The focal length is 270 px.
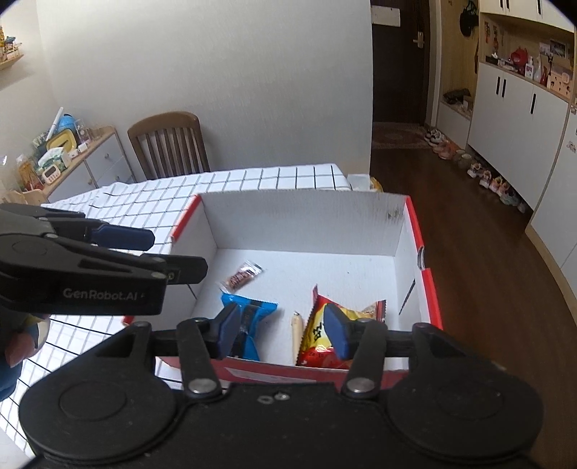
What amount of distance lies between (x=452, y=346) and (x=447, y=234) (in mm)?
1613

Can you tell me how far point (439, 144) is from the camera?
2106mm

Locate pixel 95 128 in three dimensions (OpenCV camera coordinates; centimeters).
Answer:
(-100.3, -63.0, 107.1)

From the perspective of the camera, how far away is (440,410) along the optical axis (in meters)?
0.043

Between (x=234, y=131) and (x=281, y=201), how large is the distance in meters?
0.992

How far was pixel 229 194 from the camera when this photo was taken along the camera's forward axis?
344mm

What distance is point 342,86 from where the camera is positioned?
39.91 inches

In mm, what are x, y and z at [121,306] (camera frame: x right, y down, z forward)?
(-68, 25, 96)

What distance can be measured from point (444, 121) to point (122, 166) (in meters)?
2.810

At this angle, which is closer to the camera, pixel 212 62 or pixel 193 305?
pixel 193 305

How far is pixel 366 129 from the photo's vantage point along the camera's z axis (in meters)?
1.155

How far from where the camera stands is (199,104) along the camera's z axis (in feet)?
3.510

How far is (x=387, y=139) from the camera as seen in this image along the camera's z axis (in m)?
2.296

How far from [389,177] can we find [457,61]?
164.6cm

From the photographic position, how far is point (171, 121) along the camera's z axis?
1.047m

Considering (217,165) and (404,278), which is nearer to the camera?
(404,278)

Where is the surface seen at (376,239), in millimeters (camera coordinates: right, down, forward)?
(127, -9, 351)

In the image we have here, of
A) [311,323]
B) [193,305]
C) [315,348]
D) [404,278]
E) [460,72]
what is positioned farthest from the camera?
[460,72]

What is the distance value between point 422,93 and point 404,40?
2.067 ft

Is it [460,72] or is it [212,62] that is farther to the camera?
[460,72]

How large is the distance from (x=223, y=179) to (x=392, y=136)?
232.8cm

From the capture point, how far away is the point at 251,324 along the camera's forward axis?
27.8 cm

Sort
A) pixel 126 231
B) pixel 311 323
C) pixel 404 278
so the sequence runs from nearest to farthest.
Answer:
pixel 126 231 < pixel 311 323 < pixel 404 278
